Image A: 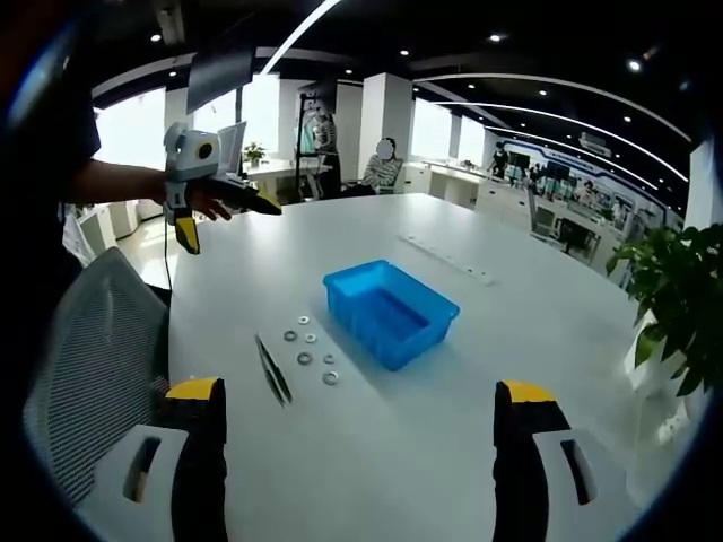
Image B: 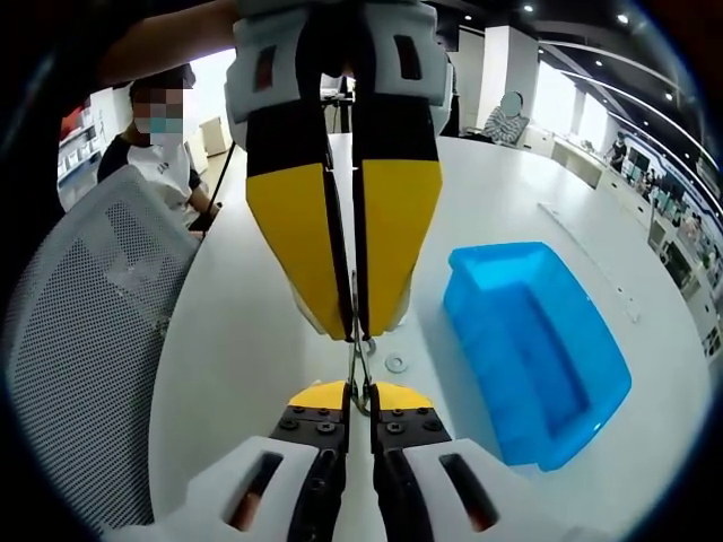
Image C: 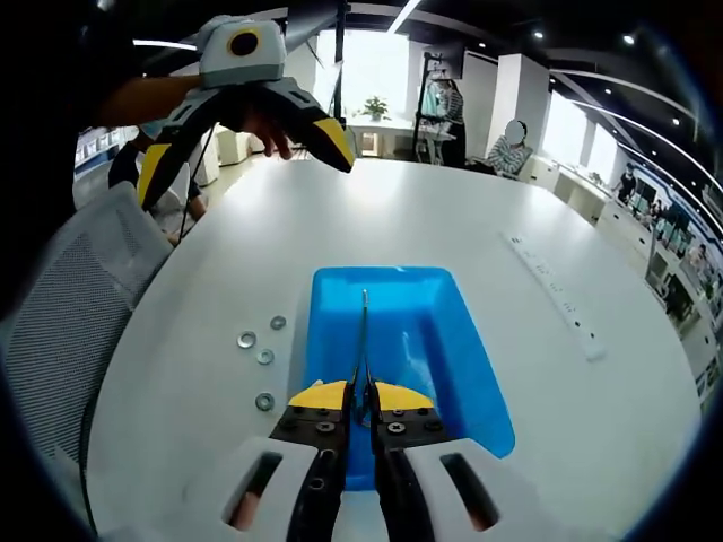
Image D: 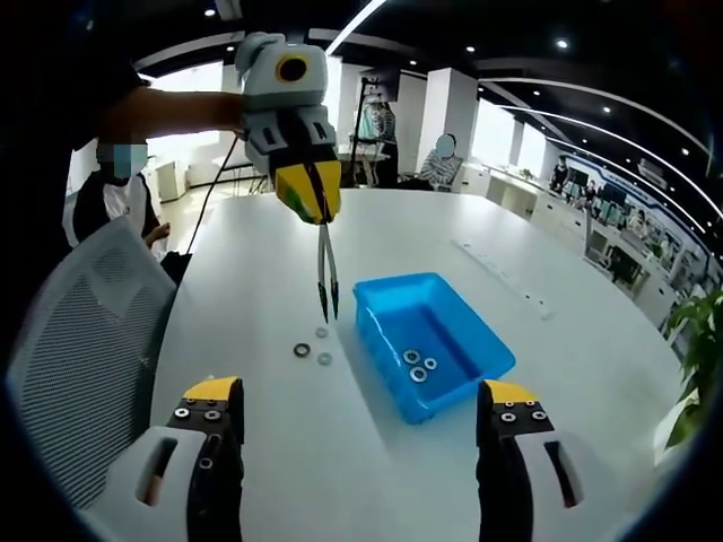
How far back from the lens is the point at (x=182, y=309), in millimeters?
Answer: 269
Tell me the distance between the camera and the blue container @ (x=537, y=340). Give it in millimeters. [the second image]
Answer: 167
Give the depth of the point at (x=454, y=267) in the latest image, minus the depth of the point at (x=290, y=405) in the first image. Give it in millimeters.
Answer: 226
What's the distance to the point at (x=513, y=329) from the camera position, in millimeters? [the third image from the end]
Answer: 177
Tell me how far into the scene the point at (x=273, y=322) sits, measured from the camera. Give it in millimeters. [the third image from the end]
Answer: 185
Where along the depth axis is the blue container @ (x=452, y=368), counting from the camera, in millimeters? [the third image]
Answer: 179
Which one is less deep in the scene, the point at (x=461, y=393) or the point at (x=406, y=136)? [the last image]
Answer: point at (x=461, y=393)
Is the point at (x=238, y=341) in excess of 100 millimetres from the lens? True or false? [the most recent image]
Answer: True.
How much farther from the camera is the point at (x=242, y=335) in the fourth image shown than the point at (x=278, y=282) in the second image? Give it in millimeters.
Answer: 40
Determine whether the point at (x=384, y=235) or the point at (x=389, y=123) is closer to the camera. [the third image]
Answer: point at (x=384, y=235)
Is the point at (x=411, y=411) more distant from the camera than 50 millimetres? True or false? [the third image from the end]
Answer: True.
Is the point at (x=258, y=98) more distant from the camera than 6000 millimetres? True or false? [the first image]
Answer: False.
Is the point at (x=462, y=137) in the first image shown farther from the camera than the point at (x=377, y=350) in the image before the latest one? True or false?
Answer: True.
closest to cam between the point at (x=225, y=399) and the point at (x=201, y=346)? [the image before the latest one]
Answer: point at (x=225, y=399)
